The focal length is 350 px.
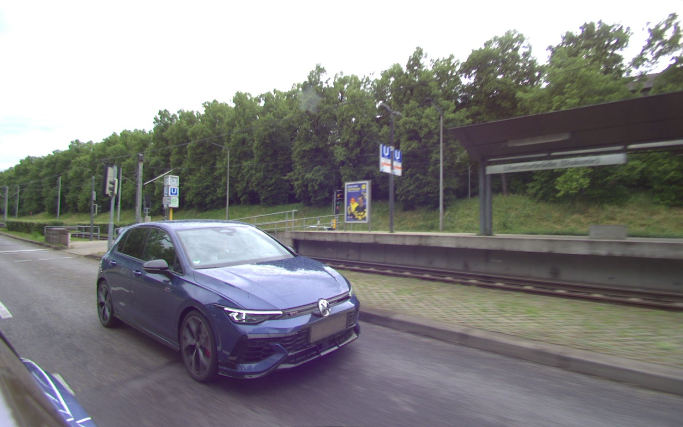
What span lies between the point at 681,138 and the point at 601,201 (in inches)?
805

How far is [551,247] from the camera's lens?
8.89 metres

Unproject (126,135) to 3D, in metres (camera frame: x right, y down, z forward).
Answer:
(-42.94, -15.37, 72.69)

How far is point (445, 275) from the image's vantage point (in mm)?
9979

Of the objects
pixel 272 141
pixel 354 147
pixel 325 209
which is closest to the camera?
pixel 354 147

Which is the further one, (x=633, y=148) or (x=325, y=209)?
(x=325, y=209)

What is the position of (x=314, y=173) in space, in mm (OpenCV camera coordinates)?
(-2535, -4383, 41280)

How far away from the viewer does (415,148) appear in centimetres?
3248

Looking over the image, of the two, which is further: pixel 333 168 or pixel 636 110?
pixel 333 168

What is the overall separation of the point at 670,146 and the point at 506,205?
21.0 metres

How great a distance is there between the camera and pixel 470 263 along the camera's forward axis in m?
10.9

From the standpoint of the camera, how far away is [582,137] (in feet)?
33.3

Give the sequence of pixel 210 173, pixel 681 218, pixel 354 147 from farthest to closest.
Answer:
pixel 210 173, pixel 354 147, pixel 681 218

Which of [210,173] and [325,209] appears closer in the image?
[325,209]

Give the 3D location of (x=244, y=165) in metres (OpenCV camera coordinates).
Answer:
(-12.49, -6.13, 48.28)

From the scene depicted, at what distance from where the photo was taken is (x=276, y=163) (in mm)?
47414

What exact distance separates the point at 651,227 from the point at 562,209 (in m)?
5.52

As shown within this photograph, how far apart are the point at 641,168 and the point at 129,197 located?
230ft

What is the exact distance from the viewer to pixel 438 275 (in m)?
10.1

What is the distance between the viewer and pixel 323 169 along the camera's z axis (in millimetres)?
41724

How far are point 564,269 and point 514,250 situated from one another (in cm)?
132

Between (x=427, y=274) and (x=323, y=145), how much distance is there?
3364cm

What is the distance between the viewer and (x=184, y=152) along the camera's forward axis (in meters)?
58.8
